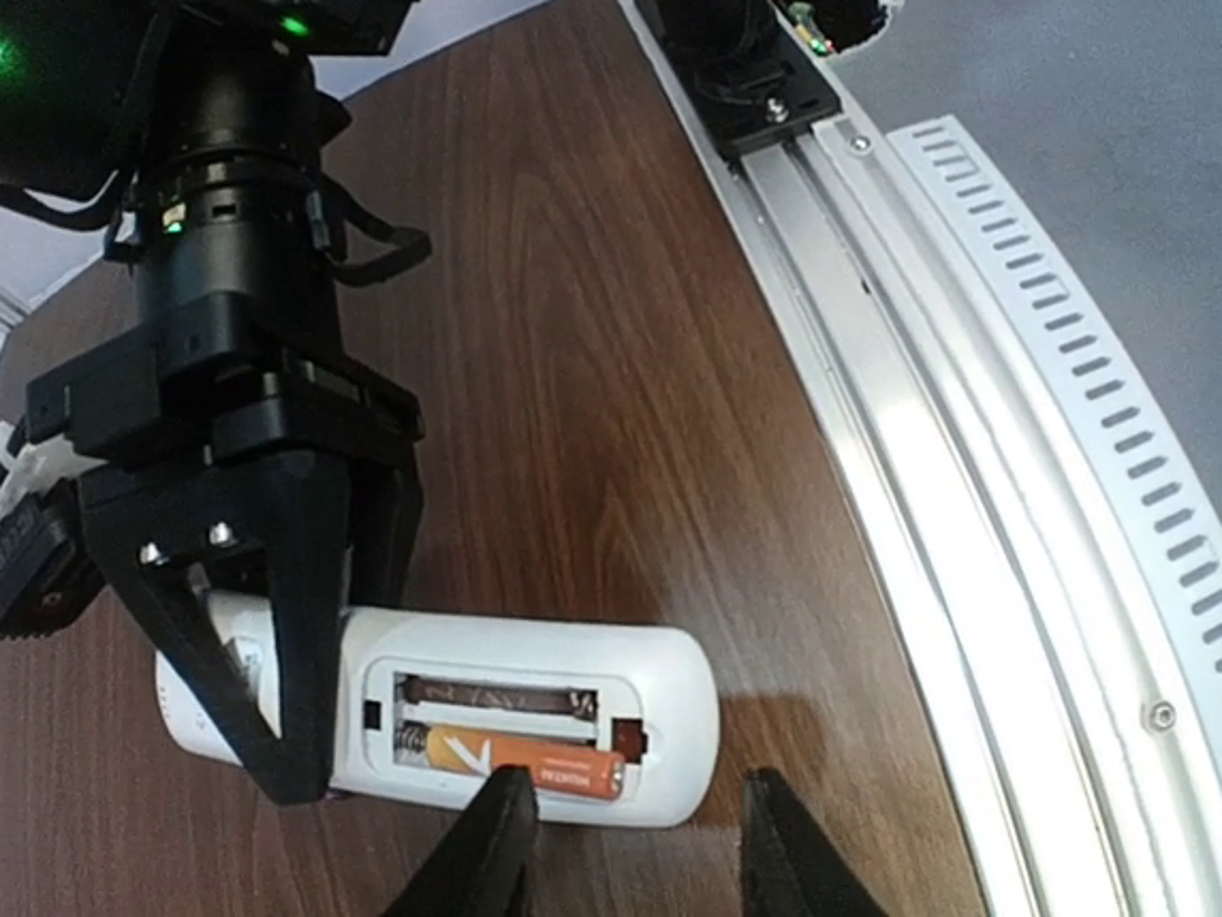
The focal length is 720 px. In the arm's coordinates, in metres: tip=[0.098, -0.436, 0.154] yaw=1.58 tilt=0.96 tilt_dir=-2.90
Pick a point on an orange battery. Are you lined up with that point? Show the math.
Orange battery: pixel (565, 768)
Spot straight below the gripper: (712, 793)
Gap right in the image ≈ -0.027 m
Gap up in the image ≈ 0.005 m
Image right, in the arm's axes = (cos(yaw), sin(yaw)) = (cos(1.58), sin(1.58)) = (-0.009, 1.000)
Image up, in the arm's axes = (-sin(yaw), cos(yaw)) = (-1.000, -0.009)
Move = gap right × image right + gap up × image up = -0.027 × (-0.009, 1.000) + 0.005 × (-1.000, -0.009) = (-0.005, -0.027) m
Target = tip + move = (0.098, -0.436) + (-0.005, -0.027) = (0.093, -0.463) m
Distance to move = √((-0.005)² + (-0.027)²) = 0.027 m
Lined up (within 0.02 m)? 0.027 ≥ 0.02, so no
